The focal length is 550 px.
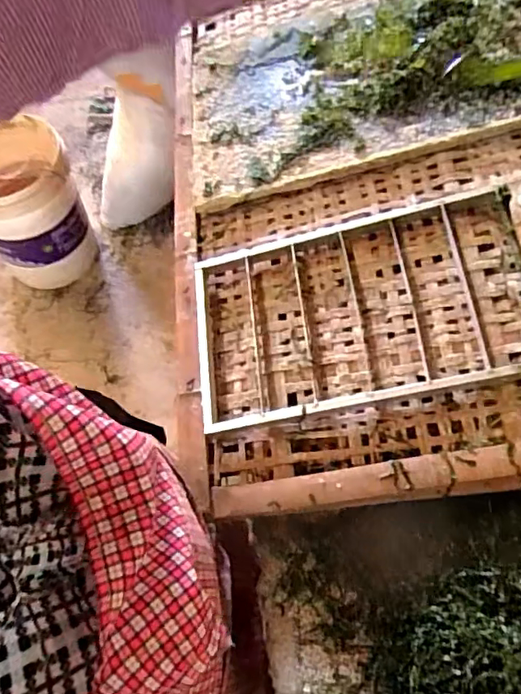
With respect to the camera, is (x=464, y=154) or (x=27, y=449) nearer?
(x=27, y=449)

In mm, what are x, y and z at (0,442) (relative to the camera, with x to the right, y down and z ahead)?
(-127, 48, 266)

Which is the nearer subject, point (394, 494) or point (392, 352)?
point (394, 494)

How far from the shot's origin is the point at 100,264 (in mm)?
1858

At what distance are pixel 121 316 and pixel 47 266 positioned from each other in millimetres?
309

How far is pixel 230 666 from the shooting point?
23.50 inches

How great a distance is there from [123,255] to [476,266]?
1.45 metres

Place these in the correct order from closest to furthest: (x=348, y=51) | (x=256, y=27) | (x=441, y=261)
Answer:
(x=441, y=261) → (x=348, y=51) → (x=256, y=27)

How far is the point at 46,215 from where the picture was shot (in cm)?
154.8

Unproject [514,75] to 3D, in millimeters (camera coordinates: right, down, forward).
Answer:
(344, -363, 774)

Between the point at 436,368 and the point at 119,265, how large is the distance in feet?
4.78

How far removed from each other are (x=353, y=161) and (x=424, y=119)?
4.31 inches

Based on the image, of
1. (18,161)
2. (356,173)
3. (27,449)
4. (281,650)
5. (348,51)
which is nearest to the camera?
(27,449)

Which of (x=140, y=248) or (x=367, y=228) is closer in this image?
(x=367, y=228)

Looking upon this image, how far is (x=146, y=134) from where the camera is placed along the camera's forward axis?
165.9 centimetres

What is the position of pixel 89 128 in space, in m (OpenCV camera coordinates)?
(-0.671, -0.848, 2.262)

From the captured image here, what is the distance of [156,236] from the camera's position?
1.93 m

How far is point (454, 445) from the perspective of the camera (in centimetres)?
58.0

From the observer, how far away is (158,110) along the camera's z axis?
1.58 meters

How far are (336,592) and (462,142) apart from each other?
59.4 centimetres

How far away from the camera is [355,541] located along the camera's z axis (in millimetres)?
604

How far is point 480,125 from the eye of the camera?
0.74 metres

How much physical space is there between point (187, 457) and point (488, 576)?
1.156ft
